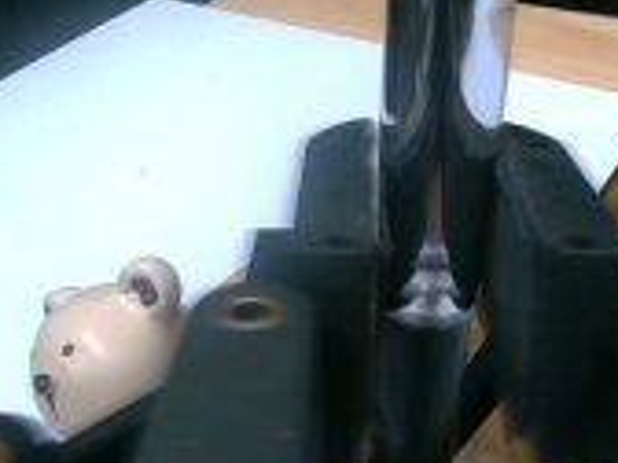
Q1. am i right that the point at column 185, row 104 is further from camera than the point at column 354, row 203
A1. yep

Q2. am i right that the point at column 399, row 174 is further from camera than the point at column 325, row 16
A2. nope

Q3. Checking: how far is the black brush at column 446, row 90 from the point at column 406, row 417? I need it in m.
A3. 0.038 meters

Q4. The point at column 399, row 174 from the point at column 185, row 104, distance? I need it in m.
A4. 0.313 meters

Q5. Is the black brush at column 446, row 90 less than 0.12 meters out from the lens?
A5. yep

